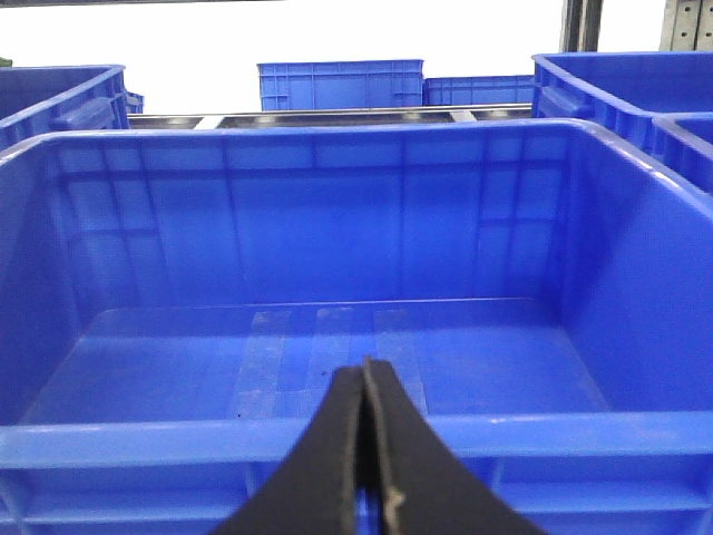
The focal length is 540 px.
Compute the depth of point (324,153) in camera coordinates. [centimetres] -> Roughly 41.1 cm.
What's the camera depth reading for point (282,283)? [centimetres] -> Roughly 46.4 cm.
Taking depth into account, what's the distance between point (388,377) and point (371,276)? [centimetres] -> Roughly 35.5 cm.
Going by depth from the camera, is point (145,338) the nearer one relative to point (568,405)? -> No.
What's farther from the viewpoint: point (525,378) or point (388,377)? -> Point (525,378).
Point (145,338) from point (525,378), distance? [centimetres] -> Roughly 29.5 cm.
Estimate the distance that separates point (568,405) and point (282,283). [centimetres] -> Roughly 24.0 cm.
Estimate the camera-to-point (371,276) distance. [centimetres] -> Roughly 46.2 cm.
